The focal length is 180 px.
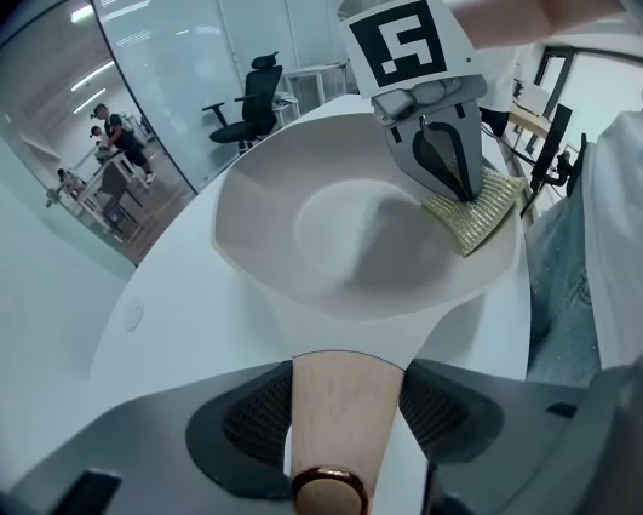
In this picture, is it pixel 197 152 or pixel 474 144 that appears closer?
pixel 474 144

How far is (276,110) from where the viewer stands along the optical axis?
1785 millimetres

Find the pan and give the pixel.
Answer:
(316, 230)

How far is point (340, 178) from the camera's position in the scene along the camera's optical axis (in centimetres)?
27.1

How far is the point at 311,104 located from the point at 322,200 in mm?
3354

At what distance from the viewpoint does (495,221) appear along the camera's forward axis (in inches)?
4.80

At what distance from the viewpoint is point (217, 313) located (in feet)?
0.704

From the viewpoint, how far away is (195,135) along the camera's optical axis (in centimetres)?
152.0

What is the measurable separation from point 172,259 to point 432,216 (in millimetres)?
415

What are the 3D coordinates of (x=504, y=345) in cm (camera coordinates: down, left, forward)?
(9.5, -19.9, 12.9)

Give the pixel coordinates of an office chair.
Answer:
(252, 96)

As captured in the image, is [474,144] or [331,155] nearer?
[474,144]

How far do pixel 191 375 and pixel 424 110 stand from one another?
36.8cm

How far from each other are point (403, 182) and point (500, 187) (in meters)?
0.136

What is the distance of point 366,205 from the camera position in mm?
246

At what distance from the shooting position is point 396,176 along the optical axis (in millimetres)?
250

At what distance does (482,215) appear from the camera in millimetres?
137

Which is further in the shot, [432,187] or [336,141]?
[336,141]

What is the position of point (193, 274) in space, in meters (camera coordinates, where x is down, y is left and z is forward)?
(0.023, 0.197, 0.254)
